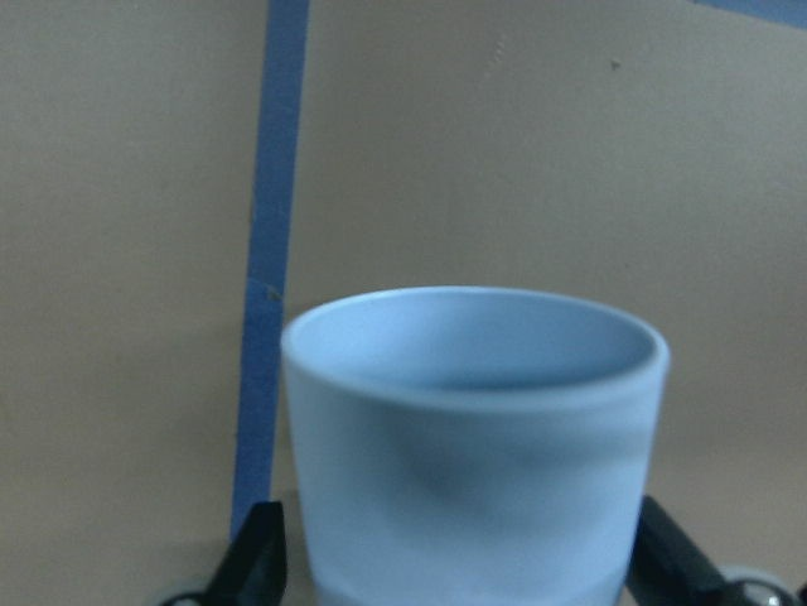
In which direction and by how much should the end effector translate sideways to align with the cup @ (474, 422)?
Right by 4 millimeters
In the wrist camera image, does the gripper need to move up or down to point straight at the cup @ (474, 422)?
Up
